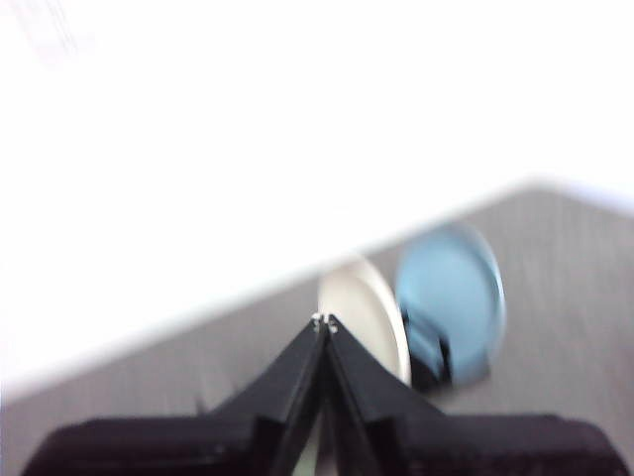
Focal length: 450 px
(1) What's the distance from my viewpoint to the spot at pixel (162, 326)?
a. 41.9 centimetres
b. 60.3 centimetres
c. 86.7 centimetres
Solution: c
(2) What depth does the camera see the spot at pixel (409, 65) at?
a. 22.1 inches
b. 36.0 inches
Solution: b
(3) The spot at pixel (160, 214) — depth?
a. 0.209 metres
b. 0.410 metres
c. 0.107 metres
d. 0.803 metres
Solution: d
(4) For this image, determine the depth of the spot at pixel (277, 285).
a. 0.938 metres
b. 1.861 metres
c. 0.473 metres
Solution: a
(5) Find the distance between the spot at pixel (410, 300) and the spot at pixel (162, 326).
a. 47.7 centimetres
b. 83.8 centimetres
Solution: a
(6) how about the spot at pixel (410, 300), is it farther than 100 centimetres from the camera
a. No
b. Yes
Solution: a
